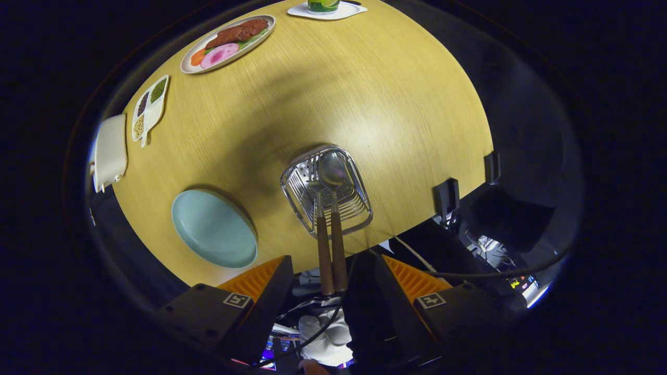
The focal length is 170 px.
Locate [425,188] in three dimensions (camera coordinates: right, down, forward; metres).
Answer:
(0.172, -0.014, 0.303)

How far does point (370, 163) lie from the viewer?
0.873ft

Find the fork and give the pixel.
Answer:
[323, 245]

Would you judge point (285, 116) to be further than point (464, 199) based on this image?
No

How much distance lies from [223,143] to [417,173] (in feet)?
1.112

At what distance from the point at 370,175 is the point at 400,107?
14.5 centimetres

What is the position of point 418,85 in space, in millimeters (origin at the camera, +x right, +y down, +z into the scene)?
(143, -222, 216)

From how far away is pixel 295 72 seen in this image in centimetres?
19.0

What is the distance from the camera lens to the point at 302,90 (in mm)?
205

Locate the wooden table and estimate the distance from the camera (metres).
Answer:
(365, 83), 0.210 metres

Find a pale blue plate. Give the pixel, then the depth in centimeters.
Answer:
[214, 229], 26.9 centimeters

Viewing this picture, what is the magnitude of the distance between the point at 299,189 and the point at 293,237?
0.379ft

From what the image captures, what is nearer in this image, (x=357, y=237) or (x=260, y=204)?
(x=260, y=204)

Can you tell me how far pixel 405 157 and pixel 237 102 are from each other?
0.974ft

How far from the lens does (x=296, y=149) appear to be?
0.241 meters

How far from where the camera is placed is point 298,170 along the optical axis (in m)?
0.244

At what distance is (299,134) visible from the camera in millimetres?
233

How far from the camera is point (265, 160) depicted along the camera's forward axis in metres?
0.240

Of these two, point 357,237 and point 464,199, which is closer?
point 357,237

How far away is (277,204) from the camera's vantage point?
0.897 feet

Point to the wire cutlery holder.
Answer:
[326,196]

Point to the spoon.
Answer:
(336,219)
